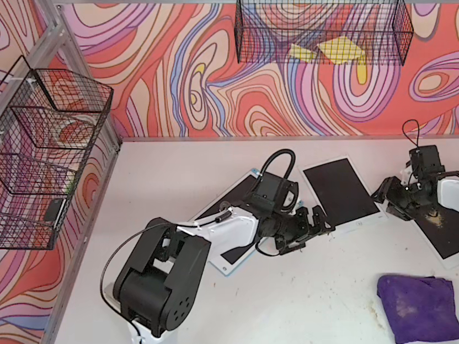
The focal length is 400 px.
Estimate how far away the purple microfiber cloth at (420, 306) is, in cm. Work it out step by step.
Real size ≈ 15.6 cm
Edge pixels: (385, 309), (456, 303)
Size in the image = √((456 − 385)² + (309 − 303)²) = 71 px
Distance from the camera = focal length × real size ÷ size in the image = 400 × 15.6 ÷ 71 = 87.9 cm
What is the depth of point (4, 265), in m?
0.799
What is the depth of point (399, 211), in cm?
96.5
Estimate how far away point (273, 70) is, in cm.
110.1
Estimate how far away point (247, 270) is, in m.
0.970
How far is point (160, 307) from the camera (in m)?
0.511
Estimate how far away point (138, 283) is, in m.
0.527
